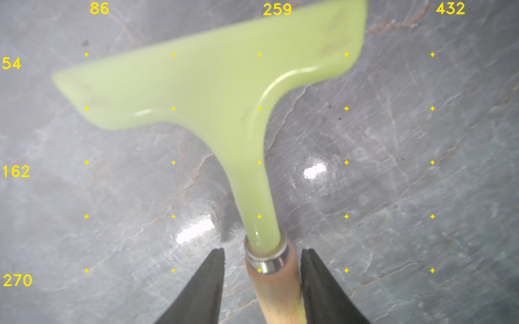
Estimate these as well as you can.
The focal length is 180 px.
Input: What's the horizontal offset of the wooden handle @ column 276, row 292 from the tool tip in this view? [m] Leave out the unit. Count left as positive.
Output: -0.006
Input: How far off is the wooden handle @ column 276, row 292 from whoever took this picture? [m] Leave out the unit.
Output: 0.077
